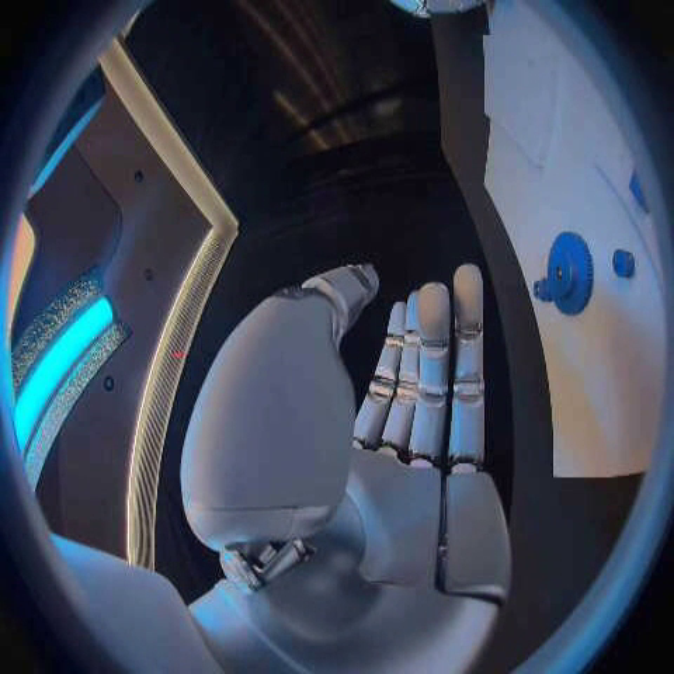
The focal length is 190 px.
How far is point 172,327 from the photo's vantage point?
1052 millimetres

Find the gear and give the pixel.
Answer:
[569, 271]

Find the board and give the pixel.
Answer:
(562, 141)
